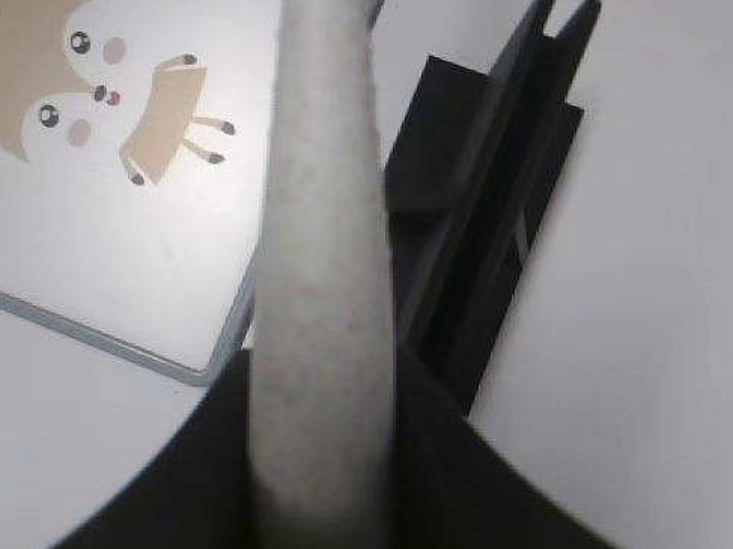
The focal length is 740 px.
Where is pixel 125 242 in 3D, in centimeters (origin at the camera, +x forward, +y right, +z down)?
(34.6, -11.4, -1.5)

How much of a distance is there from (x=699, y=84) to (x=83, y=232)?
0.298 metres

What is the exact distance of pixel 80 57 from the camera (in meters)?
0.346

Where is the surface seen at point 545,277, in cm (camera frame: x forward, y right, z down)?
(35.2, 8.4, 0.1)

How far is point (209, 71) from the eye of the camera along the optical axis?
0.346 metres

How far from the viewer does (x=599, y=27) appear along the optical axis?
0.352 m

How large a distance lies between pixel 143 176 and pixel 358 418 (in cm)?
28.8

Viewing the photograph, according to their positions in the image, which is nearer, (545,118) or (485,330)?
(545,118)

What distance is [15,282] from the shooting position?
347 millimetres

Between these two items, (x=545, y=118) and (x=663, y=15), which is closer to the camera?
(x=545, y=118)

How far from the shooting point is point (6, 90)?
346mm

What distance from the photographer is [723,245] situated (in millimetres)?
351

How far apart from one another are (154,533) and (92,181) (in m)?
0.305

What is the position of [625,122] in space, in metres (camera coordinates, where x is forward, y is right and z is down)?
(0.352, 0.121, -0.071)

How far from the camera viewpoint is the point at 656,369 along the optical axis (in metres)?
0.351

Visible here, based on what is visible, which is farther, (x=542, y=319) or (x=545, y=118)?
(x=542, y=319)

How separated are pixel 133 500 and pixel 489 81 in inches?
10.87

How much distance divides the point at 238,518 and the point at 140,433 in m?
0.290

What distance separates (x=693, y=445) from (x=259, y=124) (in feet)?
0.818

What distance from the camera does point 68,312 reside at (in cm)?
34.7

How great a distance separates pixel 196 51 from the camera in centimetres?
34.6
